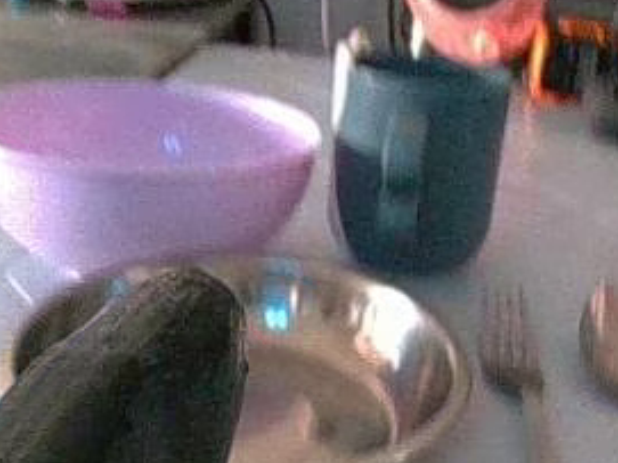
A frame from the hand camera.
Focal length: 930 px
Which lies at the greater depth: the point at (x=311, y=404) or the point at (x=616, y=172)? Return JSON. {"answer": "point at (x=616, y=172)"}
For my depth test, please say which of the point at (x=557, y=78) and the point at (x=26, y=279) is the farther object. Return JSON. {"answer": "point at (x=557, y=78)"}
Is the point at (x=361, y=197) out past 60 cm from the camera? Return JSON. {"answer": false}
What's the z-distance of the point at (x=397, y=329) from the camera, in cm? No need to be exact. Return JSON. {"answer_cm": 32}
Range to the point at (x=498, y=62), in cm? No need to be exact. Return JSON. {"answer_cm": 86}
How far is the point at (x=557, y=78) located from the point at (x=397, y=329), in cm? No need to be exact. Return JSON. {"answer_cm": 52}
